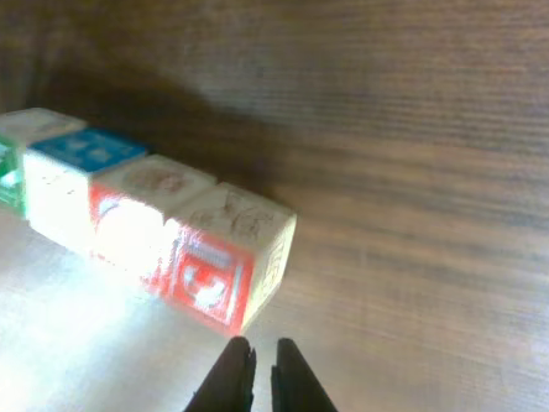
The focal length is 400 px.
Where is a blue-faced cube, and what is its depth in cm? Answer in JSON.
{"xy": [69, 157], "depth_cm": 13.3}
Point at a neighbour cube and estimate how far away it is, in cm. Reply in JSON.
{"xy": [0, 135], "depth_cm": 14.0}
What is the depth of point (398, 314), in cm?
12.7
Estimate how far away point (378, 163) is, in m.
0.112
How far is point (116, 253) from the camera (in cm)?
13.0
